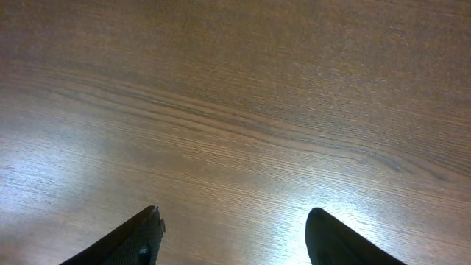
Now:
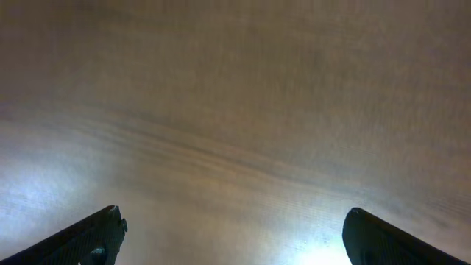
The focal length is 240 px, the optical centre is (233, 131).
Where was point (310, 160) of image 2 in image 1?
[308, 117]
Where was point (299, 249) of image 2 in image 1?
[296, 208]
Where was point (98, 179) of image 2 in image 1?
[86, 146]
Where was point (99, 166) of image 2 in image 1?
[86, 132]
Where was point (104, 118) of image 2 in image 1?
[86, 80]
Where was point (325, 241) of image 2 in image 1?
[323, 199]
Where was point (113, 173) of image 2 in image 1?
[101, 139]
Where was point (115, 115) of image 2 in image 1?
[98, 76]
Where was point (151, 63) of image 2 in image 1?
[133, 16]
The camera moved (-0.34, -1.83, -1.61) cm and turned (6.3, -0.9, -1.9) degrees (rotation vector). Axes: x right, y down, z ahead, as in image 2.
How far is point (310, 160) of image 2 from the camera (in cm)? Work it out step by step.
Match in image 1: (308, 117)
Lens distortion: small
With the camera's turn undone = (308, 117) rotated by (-6.3, 0.9, 1.9) degrees = (312, 146)
Disparity in y = 146 - 160 = -14 px
Pixels from centre = 146 - 131 = 15 px
Depth = (focal length × move down - pixels from centre × move ahead) / disparity = (240 × (-1.83) - 15 × (-1.61)) / (-14) = (-439.2 - (-24.15)) / (-14) = -415.05 / (-14) = 29.6 cm
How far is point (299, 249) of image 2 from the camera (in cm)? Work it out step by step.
Match in image 1: (296, 208)
Lens distortion: small
With the camera's turn undone = (296, 208) rotated by (-6.3, 0.9, 1.9) degrees = (300, 241)
Disparity in y = 241 - 249 = -8 px, too small to triangulate
Depth by eye ≈ 29.7 cm
